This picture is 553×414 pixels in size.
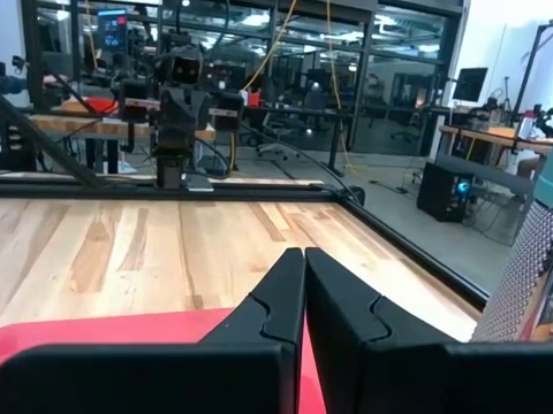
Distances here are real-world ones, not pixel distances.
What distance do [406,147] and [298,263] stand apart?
5690 millimetres

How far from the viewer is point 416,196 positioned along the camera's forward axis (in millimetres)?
4292

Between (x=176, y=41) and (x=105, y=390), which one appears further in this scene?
(x=176, y=41)

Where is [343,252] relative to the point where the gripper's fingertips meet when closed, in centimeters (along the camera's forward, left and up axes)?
(49.4, -9.8, -5.5)

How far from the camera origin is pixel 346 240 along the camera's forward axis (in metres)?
0.647

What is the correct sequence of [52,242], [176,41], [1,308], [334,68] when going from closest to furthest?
[1,308]
[52,242]
[176,41]
[334,68]

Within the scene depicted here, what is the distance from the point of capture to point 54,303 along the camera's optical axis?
39.7 centimetres

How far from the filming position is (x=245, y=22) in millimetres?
4117

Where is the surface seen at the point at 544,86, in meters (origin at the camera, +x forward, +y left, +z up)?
(3.936, -2.846, 1.279)

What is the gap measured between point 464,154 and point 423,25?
2.204 metres

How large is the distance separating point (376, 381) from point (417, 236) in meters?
3.266

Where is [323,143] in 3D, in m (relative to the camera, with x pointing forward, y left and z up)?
(5.127, -0.637, 0.876)

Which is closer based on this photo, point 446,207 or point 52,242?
point 52,242

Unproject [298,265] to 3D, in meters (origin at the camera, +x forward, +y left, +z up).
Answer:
(0.092, -0.005, -0.014)

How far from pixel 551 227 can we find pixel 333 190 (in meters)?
0.637

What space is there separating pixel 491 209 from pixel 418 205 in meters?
0.662

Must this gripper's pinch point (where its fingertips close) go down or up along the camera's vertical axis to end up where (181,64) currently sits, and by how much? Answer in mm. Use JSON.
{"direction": "up", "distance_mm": 234}

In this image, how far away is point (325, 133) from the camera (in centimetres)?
508.8

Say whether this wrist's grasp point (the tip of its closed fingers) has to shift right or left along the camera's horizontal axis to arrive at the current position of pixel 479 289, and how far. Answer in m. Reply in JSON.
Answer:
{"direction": "right", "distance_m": 0.259}

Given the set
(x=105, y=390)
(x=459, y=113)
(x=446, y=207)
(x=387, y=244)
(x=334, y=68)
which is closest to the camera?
(x=105, y=390)

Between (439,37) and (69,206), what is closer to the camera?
(69,206)

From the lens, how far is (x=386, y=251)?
2.040 feet

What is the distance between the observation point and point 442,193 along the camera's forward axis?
3538 mm

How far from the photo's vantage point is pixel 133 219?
2.100 ft

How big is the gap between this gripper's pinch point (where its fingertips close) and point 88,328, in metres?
0.240

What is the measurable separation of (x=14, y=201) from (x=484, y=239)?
3.376 metres

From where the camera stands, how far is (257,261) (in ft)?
1.771
